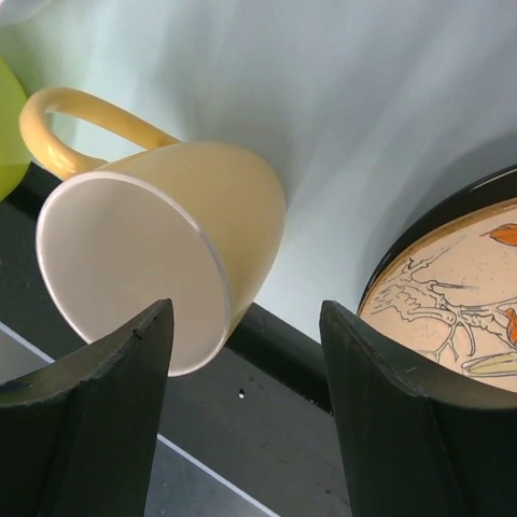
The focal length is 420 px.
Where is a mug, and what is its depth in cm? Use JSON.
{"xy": [193, 205], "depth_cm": 13.3}
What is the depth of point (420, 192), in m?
0.198
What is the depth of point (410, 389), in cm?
7.3
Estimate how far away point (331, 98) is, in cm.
19.5
